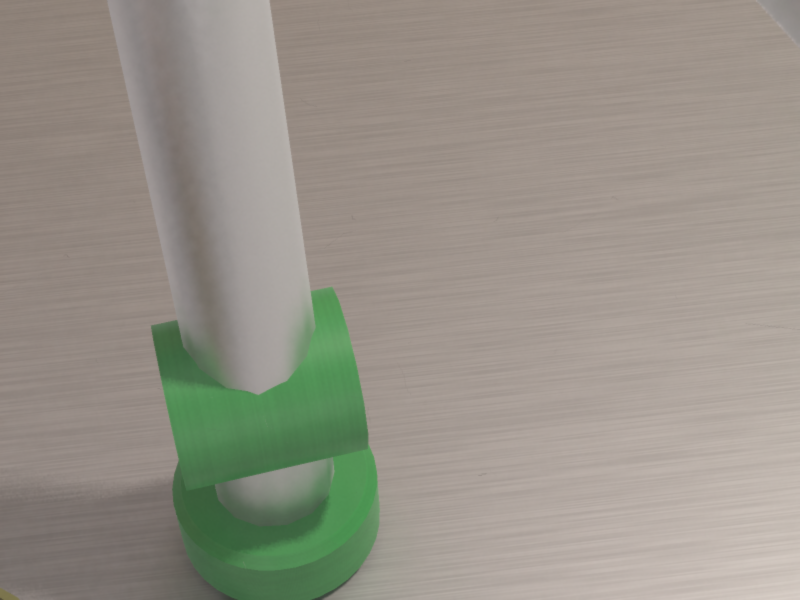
The surface at (289, 523) is it farther from camera than the surface at (50, 350)? Write 1 for yes and 0 for no. Answer: 0
Depth estimate for the surface at (458, 94), please. Answer: 0.794 m.
Depth estimate for the surface at (588, 298), please. Answer: 0.702 m.
Give me the depth of the surface at (107, 576). Answer: 0.615 m.
Under 0.4 m from the camera, the surface at (366, 364)? Write 1 for yes and 0 for no. Answer: 0
